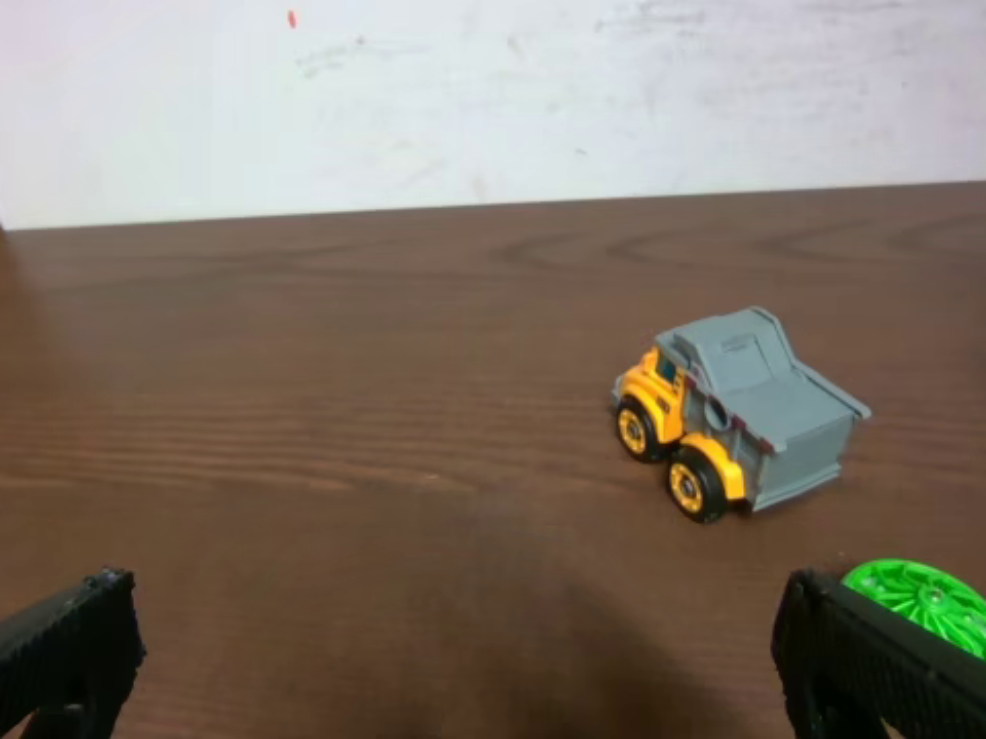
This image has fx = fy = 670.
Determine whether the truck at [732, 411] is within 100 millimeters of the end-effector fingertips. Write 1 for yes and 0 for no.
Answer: 0
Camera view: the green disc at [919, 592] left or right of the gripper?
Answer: For the green disc at [919, 592], it's right.
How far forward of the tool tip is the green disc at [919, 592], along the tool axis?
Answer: Around 10 centimeters to go.
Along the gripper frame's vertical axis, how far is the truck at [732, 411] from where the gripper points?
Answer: The up/down move of the end effector in its own frame that lines it up with the truck at [732, 411] is 6 centimeters down.
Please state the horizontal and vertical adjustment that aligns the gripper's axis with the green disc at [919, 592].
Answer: The gripper should go 17 centimeters to the right and 10 centimeters down.
